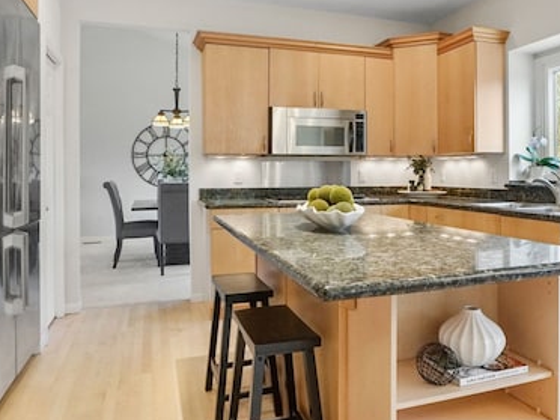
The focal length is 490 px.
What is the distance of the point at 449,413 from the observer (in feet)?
4.84

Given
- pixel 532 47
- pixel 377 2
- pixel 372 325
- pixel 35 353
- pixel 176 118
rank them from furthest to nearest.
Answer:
pixel 176 118
pixel 377 2
pixel 532 47
pixel 35 353
pixel 372 325

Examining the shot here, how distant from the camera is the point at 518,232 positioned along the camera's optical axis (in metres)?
2.84

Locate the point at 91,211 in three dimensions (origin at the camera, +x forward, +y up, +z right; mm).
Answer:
(8286, 5, -3005)

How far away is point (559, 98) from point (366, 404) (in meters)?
3.28

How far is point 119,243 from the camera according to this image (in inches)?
235

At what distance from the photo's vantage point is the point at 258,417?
60.3 inches

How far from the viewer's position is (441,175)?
15.0 ft

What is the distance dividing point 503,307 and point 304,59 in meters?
3.09

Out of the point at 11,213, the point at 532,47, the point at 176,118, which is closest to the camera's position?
the point at 11,213

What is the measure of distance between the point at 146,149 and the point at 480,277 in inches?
317

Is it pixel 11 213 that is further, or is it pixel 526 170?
pixel 526 170

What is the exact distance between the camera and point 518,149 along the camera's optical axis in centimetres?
376

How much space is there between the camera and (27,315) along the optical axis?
107 inches

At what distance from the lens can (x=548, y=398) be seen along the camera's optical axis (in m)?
1.41

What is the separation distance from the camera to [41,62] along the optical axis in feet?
10.0

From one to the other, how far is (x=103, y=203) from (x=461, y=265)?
26.0 feet

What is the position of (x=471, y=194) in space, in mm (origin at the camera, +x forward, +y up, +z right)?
(4137, 133, 1672)

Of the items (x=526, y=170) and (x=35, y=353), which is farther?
(x=526, y=170)

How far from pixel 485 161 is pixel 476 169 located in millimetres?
128

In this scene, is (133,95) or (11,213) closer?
(11,213)

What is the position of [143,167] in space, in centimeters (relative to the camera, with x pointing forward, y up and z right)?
(859, 74, -228)

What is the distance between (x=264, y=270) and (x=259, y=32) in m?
2.56
